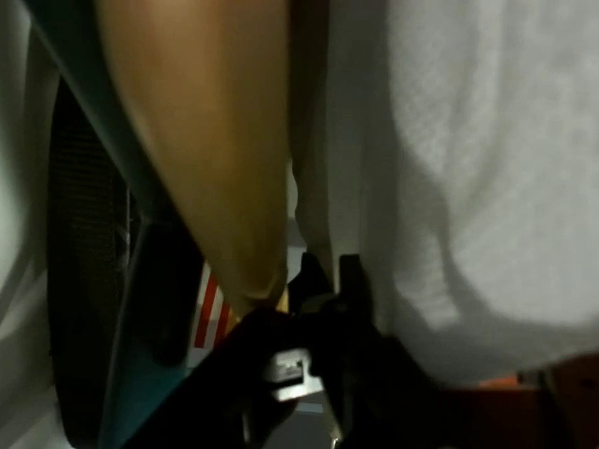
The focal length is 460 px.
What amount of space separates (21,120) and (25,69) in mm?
24

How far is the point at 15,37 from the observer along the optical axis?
0.218 m

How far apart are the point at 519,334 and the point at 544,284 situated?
0.012 metres

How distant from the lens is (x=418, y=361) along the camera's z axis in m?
0.095

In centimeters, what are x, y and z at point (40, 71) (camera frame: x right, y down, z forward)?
(-12.2, -7.3, 22.7)

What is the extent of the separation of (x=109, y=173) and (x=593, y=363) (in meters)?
0.198

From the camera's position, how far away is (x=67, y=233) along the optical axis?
8.51 inches

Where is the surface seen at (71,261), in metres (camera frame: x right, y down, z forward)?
(-0.103, 0.017, 0.218)

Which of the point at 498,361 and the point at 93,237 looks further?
the point at 93,237

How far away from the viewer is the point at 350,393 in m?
0.101

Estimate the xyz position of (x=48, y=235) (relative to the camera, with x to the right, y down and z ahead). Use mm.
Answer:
(-113, 5, 217)

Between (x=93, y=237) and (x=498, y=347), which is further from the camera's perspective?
(x=93, y=237)

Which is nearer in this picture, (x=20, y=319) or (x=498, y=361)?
(x=498, y=361)

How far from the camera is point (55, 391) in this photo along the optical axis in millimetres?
246

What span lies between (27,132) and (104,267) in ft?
0.243

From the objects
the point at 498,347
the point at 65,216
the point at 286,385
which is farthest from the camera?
the point at 65,216

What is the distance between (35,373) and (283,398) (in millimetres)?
185

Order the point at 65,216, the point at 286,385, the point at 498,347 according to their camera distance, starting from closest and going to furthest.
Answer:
the point at 498,347 < the point at 286,385 < the point at 65,216

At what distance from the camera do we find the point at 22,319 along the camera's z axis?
24.2 centimetres

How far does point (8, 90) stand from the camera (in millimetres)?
215

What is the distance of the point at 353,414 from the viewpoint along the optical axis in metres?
0.099

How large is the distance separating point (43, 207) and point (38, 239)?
1.8 centimetres

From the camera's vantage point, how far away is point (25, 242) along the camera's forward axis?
0.781ft
